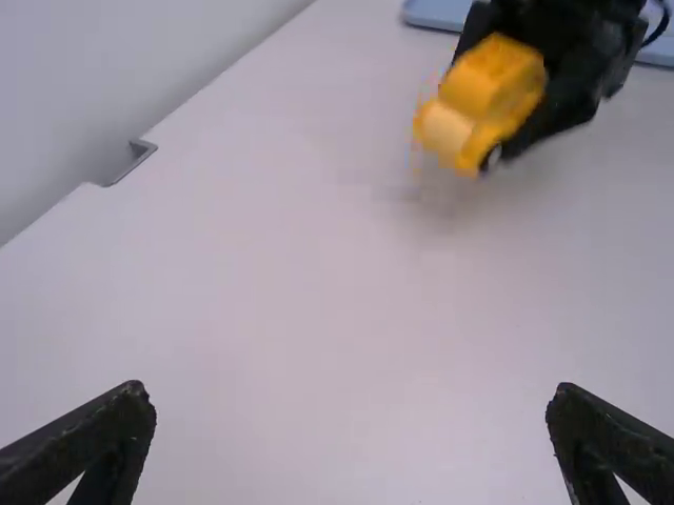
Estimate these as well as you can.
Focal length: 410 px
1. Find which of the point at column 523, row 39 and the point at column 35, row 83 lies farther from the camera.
The point at column 35, row 83
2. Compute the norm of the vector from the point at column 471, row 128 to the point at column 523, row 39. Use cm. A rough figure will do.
9 cm
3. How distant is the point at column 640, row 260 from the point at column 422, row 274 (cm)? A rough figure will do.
16 cm
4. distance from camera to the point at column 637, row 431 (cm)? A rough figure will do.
7 cm
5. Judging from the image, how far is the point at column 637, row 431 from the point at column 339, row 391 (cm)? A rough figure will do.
19 cm
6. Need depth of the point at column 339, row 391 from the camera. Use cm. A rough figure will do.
24 cm
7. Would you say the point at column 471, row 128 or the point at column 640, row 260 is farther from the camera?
The point at column 640, row 260
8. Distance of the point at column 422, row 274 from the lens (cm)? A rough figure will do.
29 cm
